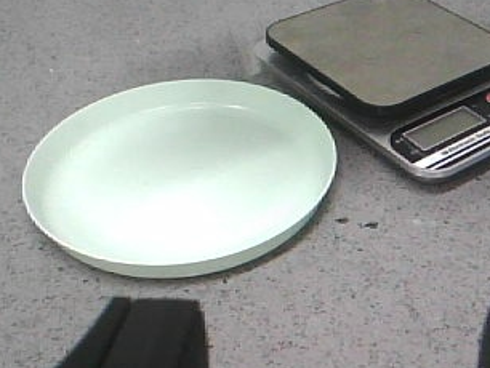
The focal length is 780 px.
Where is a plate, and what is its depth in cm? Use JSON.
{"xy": [186, 176], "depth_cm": 48.0}
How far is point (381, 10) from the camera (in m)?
0.596
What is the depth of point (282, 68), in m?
0.552
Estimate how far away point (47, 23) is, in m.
0.659
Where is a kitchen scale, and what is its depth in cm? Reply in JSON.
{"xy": [431, 90], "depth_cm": 50.6}
